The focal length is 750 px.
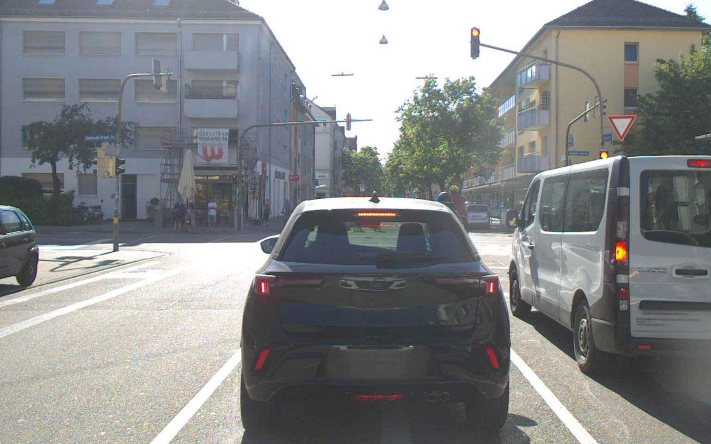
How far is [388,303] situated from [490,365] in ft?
2.38

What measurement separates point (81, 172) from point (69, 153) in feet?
19.6

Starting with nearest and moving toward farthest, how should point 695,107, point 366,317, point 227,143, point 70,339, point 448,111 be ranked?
point 366,317 < point 70,339 < point 695,107 < point 227,143 < point 448,111

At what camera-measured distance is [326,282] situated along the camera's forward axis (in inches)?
180

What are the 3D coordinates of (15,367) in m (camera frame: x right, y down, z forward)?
(-3.17, 1.29, 7.22)

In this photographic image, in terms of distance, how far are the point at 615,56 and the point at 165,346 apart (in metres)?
43.6

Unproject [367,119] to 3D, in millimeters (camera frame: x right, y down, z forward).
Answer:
(653, -5197, 39805)

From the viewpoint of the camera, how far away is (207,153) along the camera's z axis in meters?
44.7

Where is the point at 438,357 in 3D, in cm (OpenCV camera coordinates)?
(50, 78, 450)

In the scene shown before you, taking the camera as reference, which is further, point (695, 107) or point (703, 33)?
point (703, 33)

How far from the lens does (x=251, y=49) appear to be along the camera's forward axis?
46889 millimetres

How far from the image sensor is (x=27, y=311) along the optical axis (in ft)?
36.1

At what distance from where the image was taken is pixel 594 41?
151ft

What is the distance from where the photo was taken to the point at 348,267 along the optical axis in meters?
4.59

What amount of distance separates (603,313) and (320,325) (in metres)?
3.04

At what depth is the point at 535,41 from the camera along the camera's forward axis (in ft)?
163

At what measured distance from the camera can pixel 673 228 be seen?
20.3ft

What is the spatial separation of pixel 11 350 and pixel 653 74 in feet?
149

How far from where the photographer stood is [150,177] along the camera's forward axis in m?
47.5

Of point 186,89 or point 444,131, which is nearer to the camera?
point 186,89

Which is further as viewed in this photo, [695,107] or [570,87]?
[570,87]

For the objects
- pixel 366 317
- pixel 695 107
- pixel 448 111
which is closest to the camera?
pixel 366 317

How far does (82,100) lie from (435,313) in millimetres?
47211
